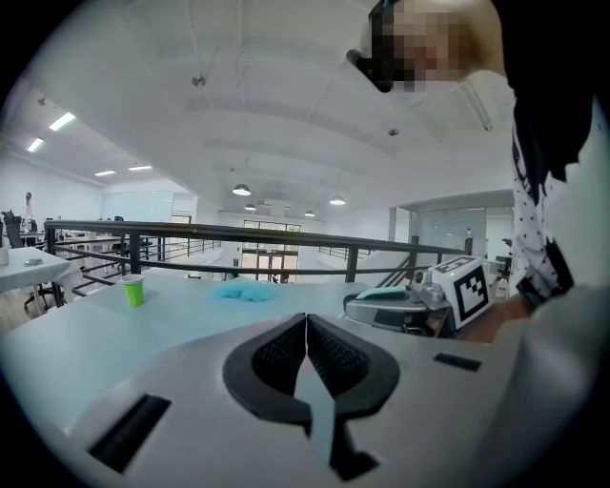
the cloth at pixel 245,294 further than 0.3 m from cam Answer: yes
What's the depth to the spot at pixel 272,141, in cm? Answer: Somewhere near 319.7 cm.
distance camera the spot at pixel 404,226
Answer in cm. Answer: Looks like 441.7 cm.
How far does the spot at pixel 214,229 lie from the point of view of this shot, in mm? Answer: Maybe 638 mm.
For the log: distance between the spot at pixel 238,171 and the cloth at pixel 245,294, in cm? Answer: Approximately 490.5 cm.
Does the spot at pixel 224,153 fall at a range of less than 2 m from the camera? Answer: no
